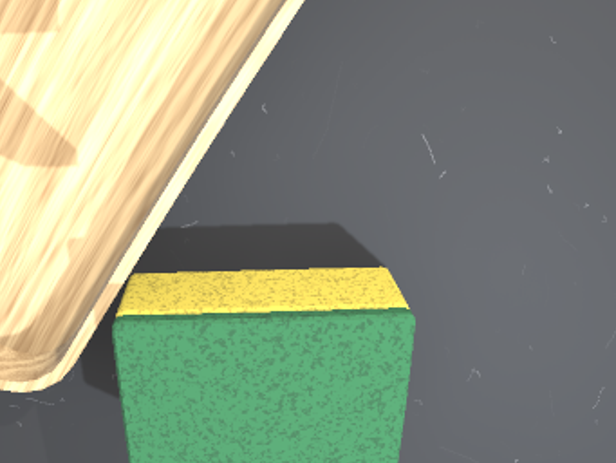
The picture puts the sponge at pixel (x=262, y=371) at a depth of 7.4 in.
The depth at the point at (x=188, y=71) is 7.6 in.
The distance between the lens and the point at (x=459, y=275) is 9.0 in.
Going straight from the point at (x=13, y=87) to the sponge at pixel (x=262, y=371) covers 4.6 in.
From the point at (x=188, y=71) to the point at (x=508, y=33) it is 4.0 in.
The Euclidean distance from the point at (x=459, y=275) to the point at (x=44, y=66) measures 6.1 in.
